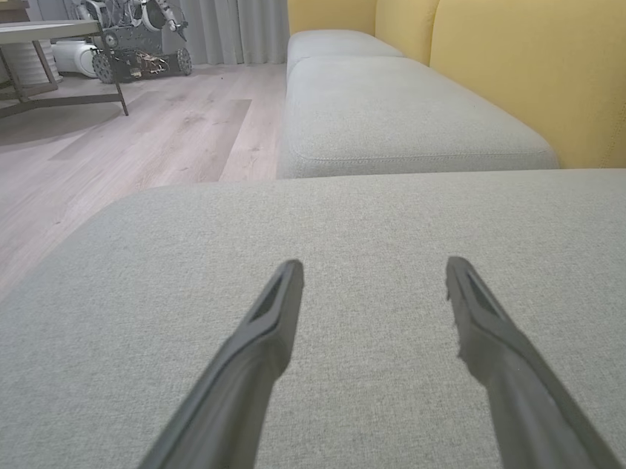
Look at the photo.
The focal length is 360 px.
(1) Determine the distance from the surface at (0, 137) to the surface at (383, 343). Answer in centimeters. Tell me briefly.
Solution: About 231.9 centimeters.
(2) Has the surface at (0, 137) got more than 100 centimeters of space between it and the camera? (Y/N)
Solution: Y
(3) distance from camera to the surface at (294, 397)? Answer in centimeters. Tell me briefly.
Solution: I'd estimate 22.6 centimeters.
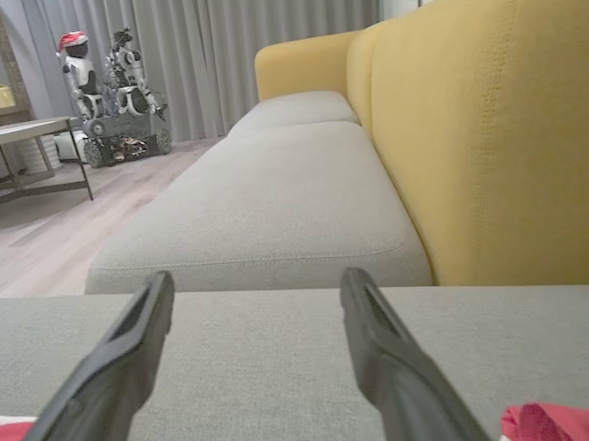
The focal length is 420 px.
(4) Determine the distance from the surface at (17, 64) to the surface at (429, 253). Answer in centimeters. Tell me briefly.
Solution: About 362.7 centimeters.
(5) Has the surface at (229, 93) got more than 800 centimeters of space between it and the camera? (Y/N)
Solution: N
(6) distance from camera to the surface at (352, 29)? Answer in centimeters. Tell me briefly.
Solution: I'd estimate 352.6 centimeters.
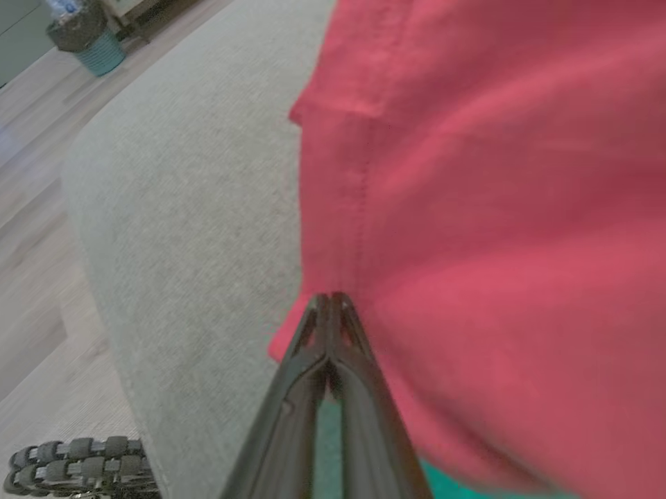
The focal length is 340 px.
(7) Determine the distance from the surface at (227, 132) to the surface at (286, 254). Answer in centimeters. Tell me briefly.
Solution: About 10.7 centimeters.
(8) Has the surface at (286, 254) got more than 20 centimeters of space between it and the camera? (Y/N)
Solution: N
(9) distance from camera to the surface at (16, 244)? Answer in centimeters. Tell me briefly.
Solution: I'd estimate 96.0 centimeters.
